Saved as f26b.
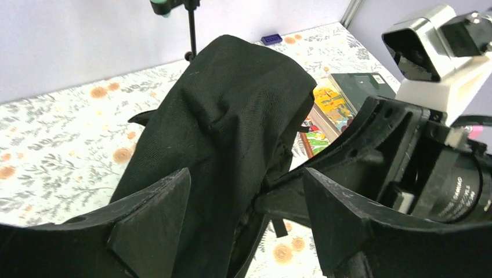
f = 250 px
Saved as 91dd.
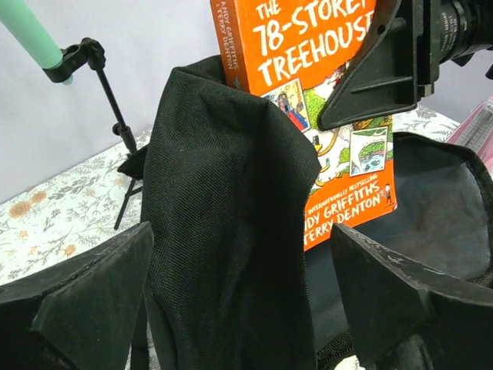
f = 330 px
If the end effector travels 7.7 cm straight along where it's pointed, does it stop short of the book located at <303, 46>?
Yes
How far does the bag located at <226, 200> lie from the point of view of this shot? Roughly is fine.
18 cm
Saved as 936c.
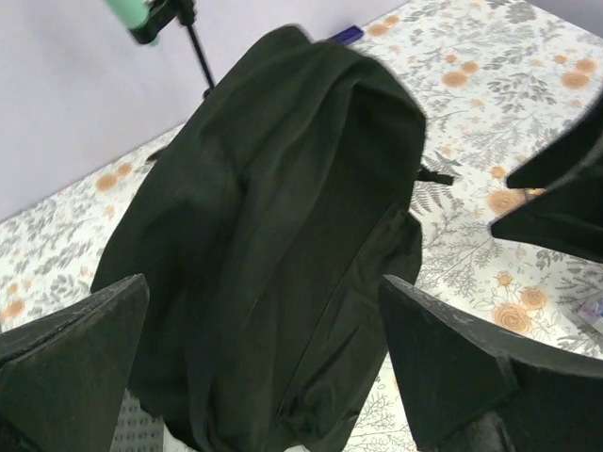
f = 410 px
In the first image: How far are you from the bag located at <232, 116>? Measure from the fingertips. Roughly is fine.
4 cm
